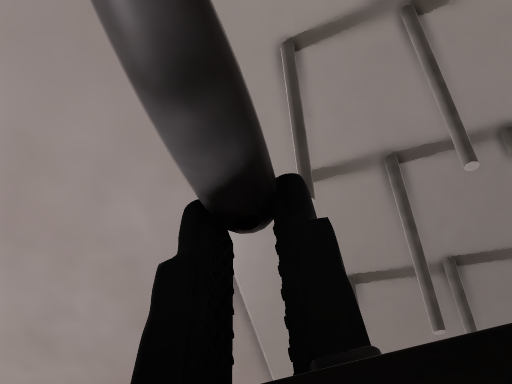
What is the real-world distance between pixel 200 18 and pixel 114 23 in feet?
0.051

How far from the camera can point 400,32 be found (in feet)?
1.100

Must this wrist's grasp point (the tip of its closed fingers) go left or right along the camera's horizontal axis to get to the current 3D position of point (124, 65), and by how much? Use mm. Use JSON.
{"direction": "left", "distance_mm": 24}

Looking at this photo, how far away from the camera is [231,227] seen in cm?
14.5

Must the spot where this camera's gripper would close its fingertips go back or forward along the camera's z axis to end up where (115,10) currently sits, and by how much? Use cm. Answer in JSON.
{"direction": "back", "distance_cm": 7.0}

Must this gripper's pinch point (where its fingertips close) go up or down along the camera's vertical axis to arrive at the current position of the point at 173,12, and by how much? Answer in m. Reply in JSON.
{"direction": "up", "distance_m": 0.038}

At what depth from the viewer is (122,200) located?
431mm

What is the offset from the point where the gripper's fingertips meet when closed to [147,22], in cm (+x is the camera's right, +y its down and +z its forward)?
(-1.7, -3.7, -6.9)

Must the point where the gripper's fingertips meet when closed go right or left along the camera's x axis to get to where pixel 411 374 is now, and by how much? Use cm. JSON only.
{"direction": "right", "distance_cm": 2.2}

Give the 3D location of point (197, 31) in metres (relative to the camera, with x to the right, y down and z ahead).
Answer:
(-0.011, -0.030, 0.090)

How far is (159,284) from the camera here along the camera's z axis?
11.7 cm

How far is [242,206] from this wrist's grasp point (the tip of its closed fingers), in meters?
0.019

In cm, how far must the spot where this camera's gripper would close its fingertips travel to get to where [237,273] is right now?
28.9

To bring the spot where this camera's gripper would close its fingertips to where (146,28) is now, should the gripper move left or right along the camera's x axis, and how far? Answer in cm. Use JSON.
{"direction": "left", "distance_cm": 1.8}

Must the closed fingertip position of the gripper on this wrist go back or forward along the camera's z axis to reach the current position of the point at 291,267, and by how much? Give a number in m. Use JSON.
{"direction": "back", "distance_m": 0.046}

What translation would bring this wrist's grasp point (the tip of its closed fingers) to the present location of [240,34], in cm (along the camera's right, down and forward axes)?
(-0.9, -12.0, 19.3)

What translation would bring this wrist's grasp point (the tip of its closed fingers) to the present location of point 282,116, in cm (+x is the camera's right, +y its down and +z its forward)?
(2.2, -6.4, 21.5)

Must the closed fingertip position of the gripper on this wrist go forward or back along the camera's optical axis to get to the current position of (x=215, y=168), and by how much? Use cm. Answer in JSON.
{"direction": "back", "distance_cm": 3.5}
